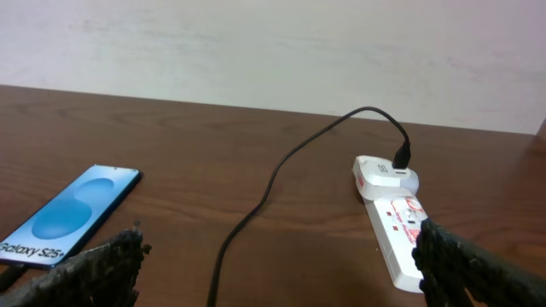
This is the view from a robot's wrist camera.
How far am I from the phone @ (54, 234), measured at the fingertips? 29.3 cm
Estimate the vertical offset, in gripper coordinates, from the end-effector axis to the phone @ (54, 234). down 12.1 cm
